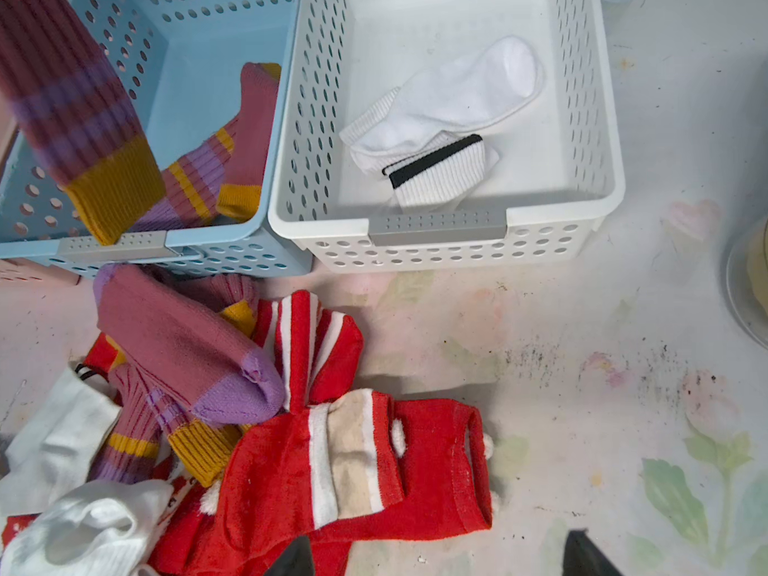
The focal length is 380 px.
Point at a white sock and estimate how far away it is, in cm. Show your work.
Pixel: (470, 93)
Edge pixels: (346, 143), (539, 64)
Apparent span = √((539 − 346)² + (143 − 64)²) = 209 px
Actual span ≈ 18.3 cm
Distance = focal length × actual span / apparent span = 380 × 18.3 / 209 = 33.3 cm
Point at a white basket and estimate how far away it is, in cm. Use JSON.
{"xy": [373, 35], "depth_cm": 37.5}
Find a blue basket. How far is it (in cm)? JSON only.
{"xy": [180, 39], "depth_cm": 40.5}
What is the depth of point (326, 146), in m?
0.31
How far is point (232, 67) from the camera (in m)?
0.39
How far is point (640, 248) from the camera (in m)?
0.29
